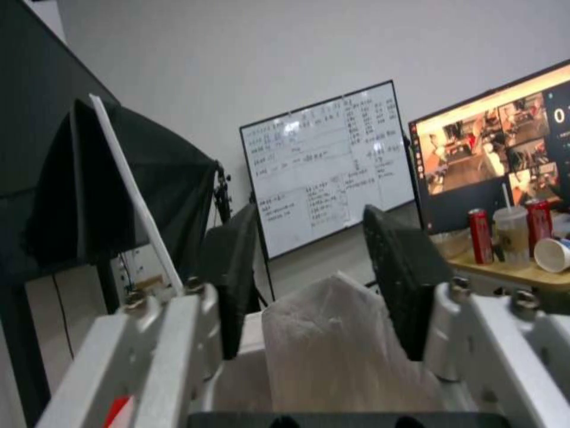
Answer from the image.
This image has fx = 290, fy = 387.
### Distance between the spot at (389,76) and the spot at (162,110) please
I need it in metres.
About 2.002 metres.

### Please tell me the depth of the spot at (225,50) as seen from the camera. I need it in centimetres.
About 241.9 centimetres.

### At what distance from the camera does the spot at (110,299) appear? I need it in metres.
About 1.151 metres.

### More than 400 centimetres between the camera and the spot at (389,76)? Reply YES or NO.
NO.

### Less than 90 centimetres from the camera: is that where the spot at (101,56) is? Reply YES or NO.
NO.

